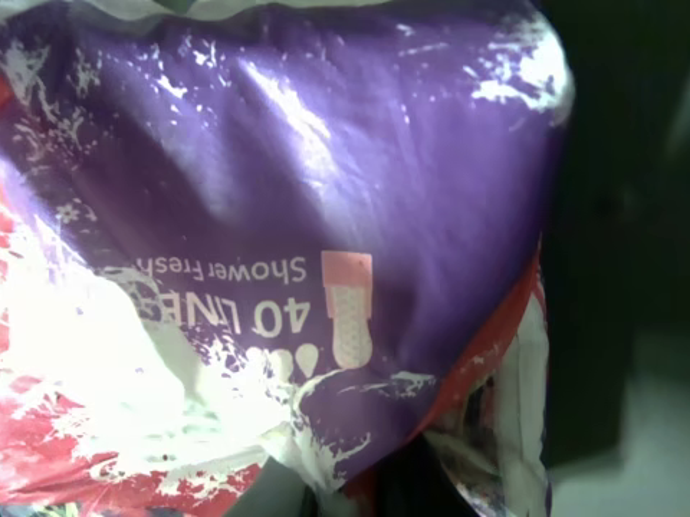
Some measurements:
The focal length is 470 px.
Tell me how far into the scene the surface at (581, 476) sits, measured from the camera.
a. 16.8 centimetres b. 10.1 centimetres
b. 10.1 centimetres
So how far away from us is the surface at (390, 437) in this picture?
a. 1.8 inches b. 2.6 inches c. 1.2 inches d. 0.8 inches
b. 2.6 inches
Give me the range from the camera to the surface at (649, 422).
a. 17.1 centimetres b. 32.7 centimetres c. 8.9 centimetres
c. 8.9 centimetres
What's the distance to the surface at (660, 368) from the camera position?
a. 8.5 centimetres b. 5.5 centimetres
a. 8.5 centimetres
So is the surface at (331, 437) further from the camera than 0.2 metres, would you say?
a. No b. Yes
a. No
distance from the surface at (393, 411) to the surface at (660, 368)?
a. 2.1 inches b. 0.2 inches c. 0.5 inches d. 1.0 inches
a. 2.1 inches
